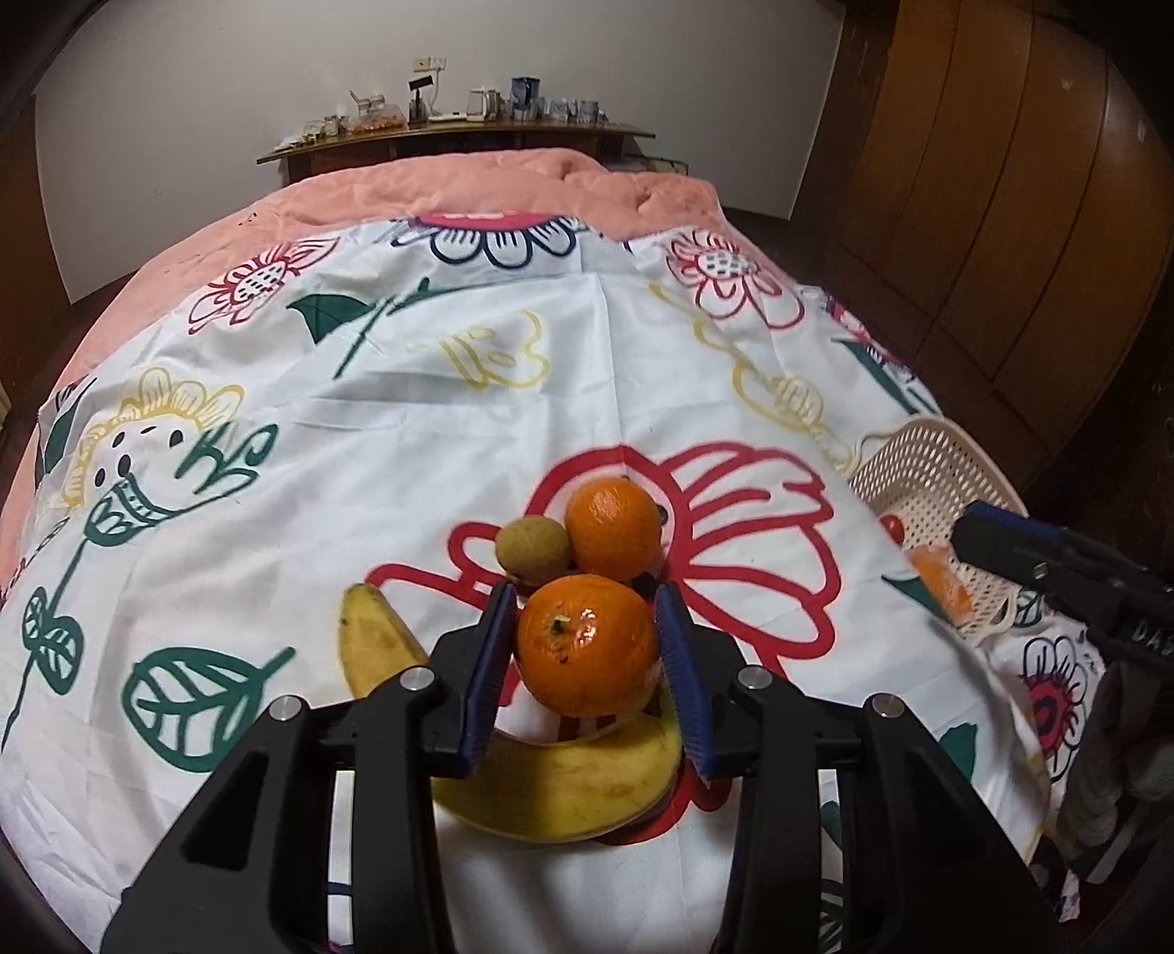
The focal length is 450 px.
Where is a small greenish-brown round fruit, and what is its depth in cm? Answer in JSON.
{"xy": [533, 547], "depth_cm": 15.8}
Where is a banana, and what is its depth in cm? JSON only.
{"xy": [558, 786], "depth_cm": 9.8}
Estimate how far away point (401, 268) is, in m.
0.334
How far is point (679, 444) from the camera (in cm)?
20.9
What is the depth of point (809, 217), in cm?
255.5
